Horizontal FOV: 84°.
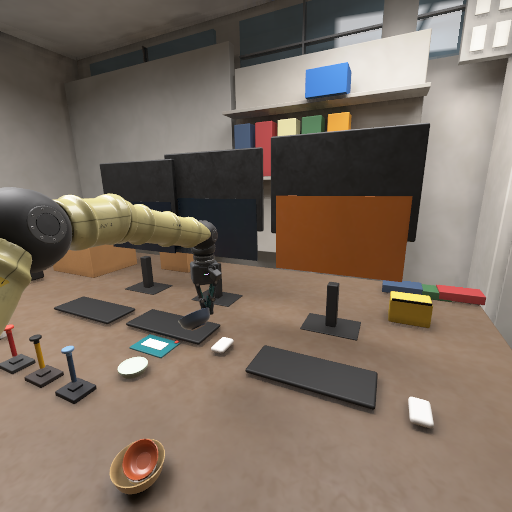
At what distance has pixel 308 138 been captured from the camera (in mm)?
1193

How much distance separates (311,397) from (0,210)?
0.913m

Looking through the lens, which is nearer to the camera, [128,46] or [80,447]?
[80,447]

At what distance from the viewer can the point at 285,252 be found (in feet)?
4.448

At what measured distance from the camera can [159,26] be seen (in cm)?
307.2

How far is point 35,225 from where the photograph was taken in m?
0.345

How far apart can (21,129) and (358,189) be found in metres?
4.115

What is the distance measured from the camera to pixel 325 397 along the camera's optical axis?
912 mm

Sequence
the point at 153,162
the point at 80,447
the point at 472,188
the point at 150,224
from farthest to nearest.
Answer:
the point at 472,188, the point at 153,162, the point at 80,447, the point at 150,224

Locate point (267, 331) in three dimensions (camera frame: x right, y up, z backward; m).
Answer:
(0.054, -0.356, -1.325)

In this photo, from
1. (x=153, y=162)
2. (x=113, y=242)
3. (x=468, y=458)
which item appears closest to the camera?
(x=113, y=242)

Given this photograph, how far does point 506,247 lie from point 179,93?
127.17 inches

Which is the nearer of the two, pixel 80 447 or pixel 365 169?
pixel 80 447

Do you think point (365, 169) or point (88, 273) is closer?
point (365, 169)

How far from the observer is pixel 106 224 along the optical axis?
46.2 centimetres

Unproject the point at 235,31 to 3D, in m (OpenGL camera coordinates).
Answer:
(-0.210, 2.304, -2.882)

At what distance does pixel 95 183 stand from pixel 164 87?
170.0 centimetres

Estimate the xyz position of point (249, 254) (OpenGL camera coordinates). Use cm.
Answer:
(-3.6, 0.8, -153.5)

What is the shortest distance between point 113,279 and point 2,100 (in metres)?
2.867

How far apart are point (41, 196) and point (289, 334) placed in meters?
1.115

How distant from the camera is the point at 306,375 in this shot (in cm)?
98.0

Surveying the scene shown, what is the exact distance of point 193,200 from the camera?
5.278ft

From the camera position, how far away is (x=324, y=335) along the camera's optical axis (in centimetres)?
128.2
